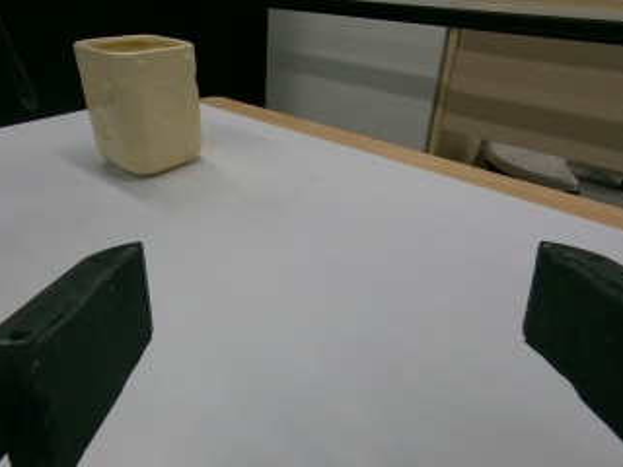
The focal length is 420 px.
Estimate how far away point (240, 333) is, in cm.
23.1
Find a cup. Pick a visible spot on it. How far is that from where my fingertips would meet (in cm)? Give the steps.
Where the fingertips would meet: at (334, 265), depth: about 11.2 cm
Cup: at (143, 104), depth: about 35.5 cm
Ahead = object depth - fingertip depth = 35.5 - 11.2 = 24.3 cm
Right of the fingertips: about -14.1 cm
Down from the fingertips: about -11.8 cm
Straight-line distance = sqrt(ahead^2 + right^2 + down^2) = sqrt(24.3^2 + (-14.1)^2 + (-11.8)^2) = 30.5 cm
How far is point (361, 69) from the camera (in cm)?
153.0
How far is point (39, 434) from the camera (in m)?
0.062
